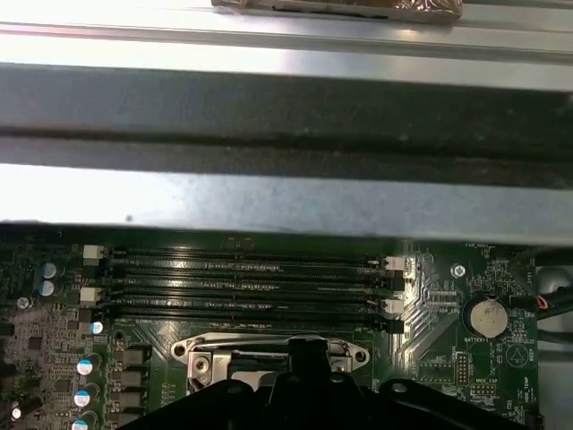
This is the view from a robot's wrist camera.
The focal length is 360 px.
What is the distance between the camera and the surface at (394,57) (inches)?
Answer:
About 9 inches from the camera.
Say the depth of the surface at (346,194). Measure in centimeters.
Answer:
4 centimeters, roughly.
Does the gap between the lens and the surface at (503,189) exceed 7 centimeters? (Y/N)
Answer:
N.
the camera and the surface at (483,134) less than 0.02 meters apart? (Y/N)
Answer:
N.
